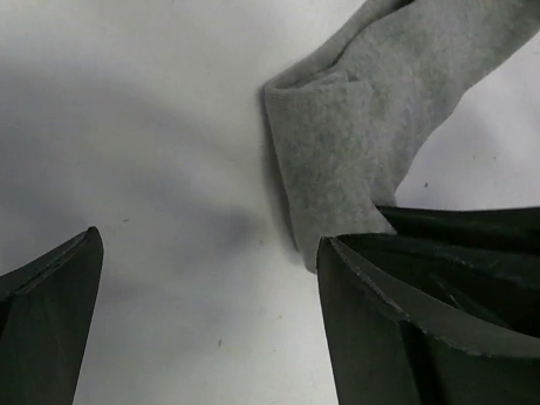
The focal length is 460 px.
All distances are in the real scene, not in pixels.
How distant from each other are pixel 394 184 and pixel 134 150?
133mm

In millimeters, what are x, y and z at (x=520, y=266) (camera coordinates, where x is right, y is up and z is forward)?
(81, -21, 156)

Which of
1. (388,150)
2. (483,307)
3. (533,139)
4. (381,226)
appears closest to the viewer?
(483,307)

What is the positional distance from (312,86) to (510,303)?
99 millimetres

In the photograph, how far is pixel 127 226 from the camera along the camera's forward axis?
16.4cm

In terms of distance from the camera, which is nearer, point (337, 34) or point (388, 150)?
point (337, 34)

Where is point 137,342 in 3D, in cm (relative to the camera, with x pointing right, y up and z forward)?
(-5.4, -5.7, 18.4)

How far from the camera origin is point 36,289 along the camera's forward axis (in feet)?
0.310

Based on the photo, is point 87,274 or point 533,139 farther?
point 533,139

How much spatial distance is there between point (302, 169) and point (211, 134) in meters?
0.038

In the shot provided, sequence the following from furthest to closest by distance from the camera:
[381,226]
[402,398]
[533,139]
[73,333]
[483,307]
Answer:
[533,139] > [381,226] > [483,307] > [73,333] > [402,398]

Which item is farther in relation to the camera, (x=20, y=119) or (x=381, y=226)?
(x=381, y=226)

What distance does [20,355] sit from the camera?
0.088 metres

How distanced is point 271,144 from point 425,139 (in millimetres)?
99

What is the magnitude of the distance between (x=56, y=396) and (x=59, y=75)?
9.1 centimetres

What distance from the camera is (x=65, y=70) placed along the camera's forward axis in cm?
13.5

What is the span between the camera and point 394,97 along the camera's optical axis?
21.7cm

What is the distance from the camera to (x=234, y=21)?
16.3 cm

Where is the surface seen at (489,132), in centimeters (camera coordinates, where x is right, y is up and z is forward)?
(12.8, 4.1, 27.9)

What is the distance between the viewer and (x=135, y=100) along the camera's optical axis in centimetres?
15.1

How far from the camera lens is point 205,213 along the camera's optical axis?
0.182 metres

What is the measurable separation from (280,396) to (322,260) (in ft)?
0.436

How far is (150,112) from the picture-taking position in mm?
156
